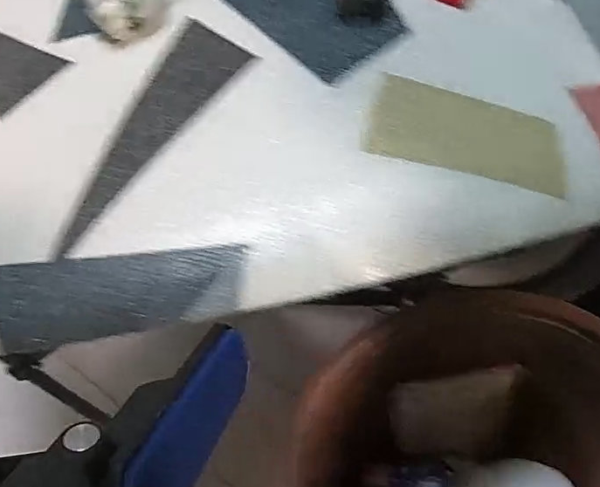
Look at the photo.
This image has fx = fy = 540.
which farther the point at 188,0 or the point at 48,209:
The point at 188,0
which farther the point at 92,177 or the point at 313,449:
The point at 313,449
which farther the point at 553,132 or the point at 216,84:
The point at 216,84
camera-to-point at 140,108 distance:
0.244 metres
